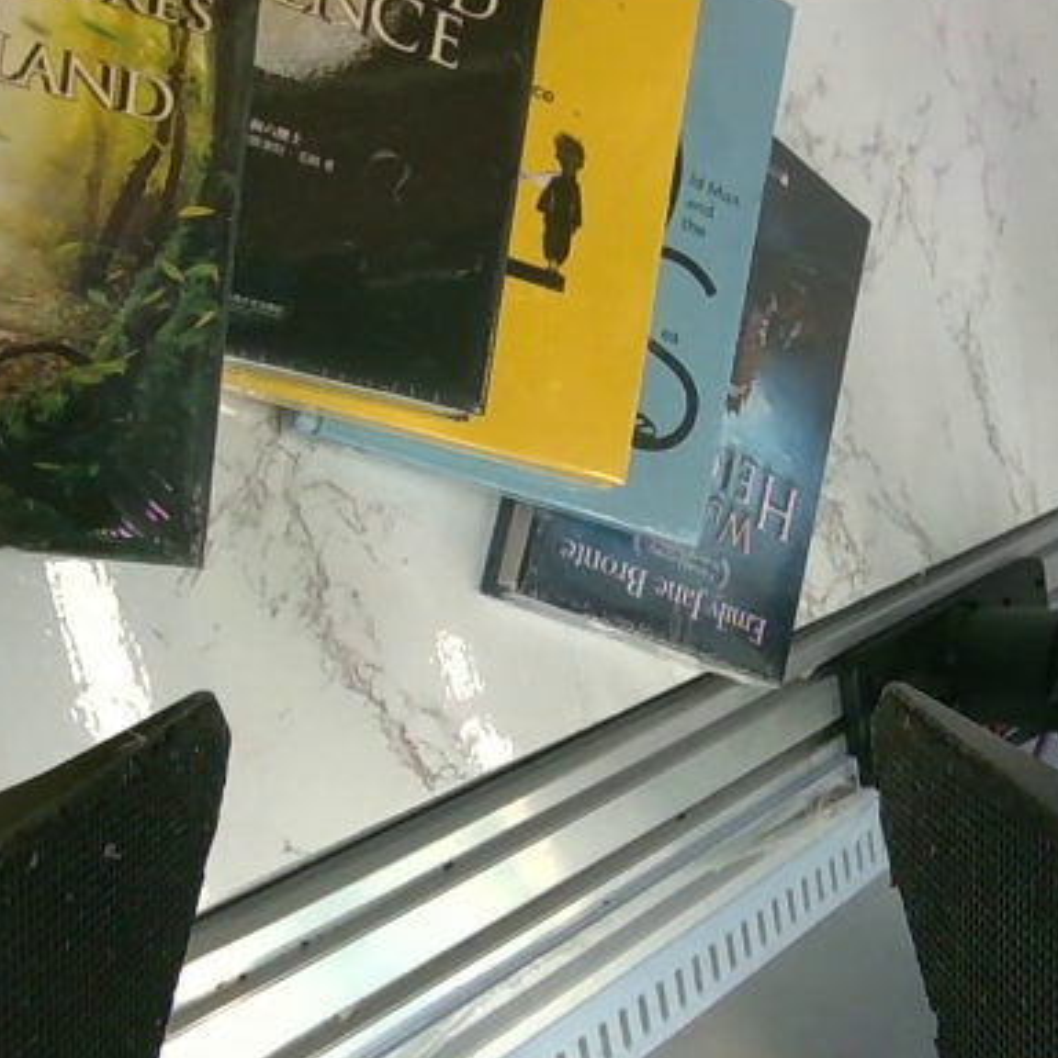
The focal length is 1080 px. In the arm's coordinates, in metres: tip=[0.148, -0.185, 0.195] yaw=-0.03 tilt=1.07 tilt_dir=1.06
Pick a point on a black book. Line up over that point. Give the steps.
Black book: at (403, 17)
Where the gripper would land: (98, 655)
Offset right in the image: about 0.067 m
Offset up in the image: about 0.178 m
Image right, in the arm's axes = (cos(yaw), sin(yaw)) = (cos(-0.03), sin(-0.03)) = (1.000, -0.030)
Image up, in the arm's axes = (-sin(yaw), cos(yaw)) = (0.030, 1.000)
Move = offset right * image right + offset up * image up = 0.067 * (1.000, -0.030) + 0.178 * (0.030, 1.000) = (0.072, 0.176) m
New position = tip + move = (0.148, -0.185) + (0.072, 0.176) = (0.220, -0.009) m
Length of the move = sqrt(0.072^2 + 0.176^2) = 0.190 m
Lined up to begin with (within 0.02 m)? 0.190 >= 0.02, so no
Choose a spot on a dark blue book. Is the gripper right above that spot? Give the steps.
Dark blue book: at (714, 602)
Where the gripper would land: (98, 655)
Offset right in the image: about 0.229 m
Offset up in the image: about 0.013 m
Image right, in the arm's axes = (cos(yaw), sin(yaw)) = (cos(-0.03), sin(-0.03)) = (1.000, -0.030)
Image up, in the arm's axes = (-sin(yaw), cos(yaw)) = (0.030, 1.000)
Move = offset right * image right + offset up * image up = 0.229 * (1.000, -0.030) + 0.013 * (0.030, 1.000) = (0.229, 0.006) m
New position = tip + move = (0.148, -0.185) + (0.229, 0.006) = (0.377, -0.179) m
Length of the move = sqrt(0.229^2 + 0.006^2) = 0.229 m
Lined up (within 0.02 m)? 0.229 >= 0.02, so no
